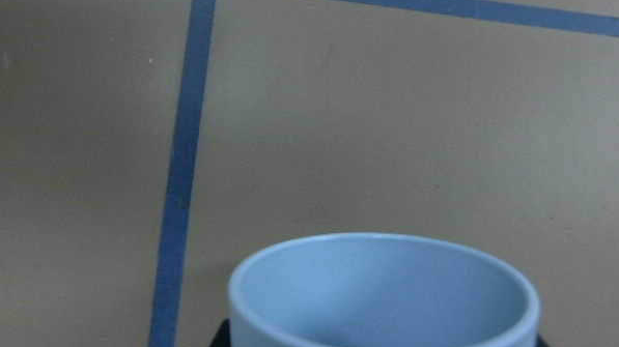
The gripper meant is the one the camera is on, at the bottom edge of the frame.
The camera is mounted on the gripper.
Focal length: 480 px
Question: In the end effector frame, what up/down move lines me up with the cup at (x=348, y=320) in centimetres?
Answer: up by 0.6

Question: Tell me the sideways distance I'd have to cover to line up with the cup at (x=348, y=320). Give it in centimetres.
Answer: left by 0.7

